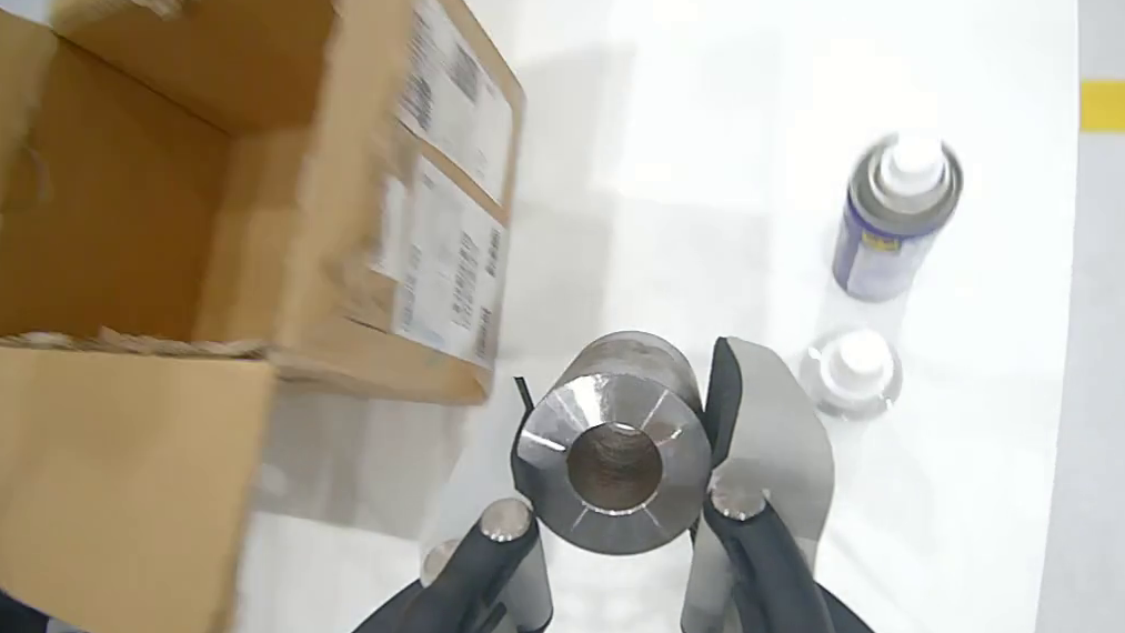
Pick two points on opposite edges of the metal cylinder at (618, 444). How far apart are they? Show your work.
Physical size ≈ 3.4 cm
Opposite edges: (520, 464), (703, 427)
Size in the image = √((703 − 520)² + (464 − 427)²) = 187 px
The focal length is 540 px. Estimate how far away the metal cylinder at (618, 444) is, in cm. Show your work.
Distance = focal length × physical size / size in the image = 540 × 3.4 / 187 = 9.8 cm
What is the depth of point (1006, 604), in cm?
26.2
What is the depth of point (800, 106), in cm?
33.7
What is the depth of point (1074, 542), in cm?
69.2
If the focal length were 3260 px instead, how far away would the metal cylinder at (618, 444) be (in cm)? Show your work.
Distance = focal length × physical size / size in the image = 3260 × 3.4 / 187 = 59.3 cm
